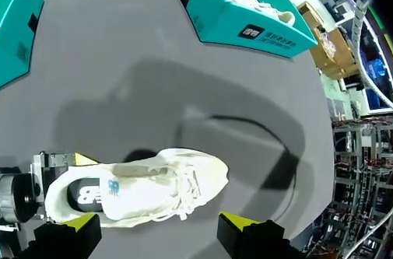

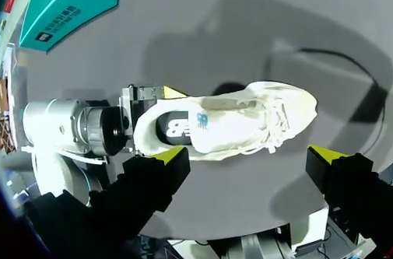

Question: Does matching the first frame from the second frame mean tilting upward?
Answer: Yes

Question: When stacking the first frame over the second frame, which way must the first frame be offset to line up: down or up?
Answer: Up

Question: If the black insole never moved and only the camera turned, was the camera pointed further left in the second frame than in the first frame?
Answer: Yes

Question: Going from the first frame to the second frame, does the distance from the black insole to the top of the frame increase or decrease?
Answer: Decrease

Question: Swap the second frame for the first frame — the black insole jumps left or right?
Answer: Left

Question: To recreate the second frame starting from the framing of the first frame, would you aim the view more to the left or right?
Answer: Left

